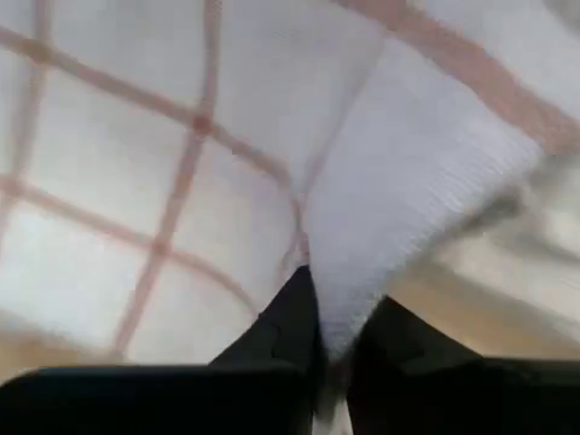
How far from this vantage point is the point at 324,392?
86mm

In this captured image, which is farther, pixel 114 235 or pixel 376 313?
pixel 114 235

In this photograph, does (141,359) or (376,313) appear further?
(141,359)

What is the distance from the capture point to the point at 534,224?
0.547 feet

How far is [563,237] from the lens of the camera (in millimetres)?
168

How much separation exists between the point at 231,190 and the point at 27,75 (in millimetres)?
90

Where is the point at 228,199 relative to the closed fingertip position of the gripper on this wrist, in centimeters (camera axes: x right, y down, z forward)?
(-3.7, -2.7, 6.1)

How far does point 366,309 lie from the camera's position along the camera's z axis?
77 millimetres

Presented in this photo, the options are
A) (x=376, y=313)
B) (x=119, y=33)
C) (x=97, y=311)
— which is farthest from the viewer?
(x=97, y=311)

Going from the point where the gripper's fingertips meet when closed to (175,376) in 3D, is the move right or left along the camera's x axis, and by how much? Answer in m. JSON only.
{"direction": "left", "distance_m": 0.020}

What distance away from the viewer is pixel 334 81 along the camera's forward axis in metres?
0.151

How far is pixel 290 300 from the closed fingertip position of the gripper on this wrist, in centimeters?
3.0

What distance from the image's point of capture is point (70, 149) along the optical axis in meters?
0.160

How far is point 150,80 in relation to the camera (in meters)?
0.152

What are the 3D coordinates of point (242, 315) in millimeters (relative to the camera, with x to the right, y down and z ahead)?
(-23, 47, 186)

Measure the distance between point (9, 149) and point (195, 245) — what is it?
0.085 m

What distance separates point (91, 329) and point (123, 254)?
0.044 m

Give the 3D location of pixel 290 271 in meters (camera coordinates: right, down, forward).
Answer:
(0.000, 0.025, 0.180)

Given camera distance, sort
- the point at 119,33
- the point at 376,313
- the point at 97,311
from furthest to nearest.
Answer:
the point at 97,311
the point at 119,33
the point at 376,313

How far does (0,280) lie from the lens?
17.7 centimetres

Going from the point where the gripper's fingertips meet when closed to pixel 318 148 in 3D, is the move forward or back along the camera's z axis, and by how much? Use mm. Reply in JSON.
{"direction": "forward", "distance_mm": 49}

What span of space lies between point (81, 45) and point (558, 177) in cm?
19.7

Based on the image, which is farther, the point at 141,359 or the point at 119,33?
the point at 141,359

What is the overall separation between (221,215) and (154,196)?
30 mm

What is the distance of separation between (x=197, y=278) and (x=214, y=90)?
3.28 inches

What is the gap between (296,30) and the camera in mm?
146

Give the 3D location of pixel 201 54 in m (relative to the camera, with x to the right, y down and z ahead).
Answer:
(-0.034, -0.062, 0.149)
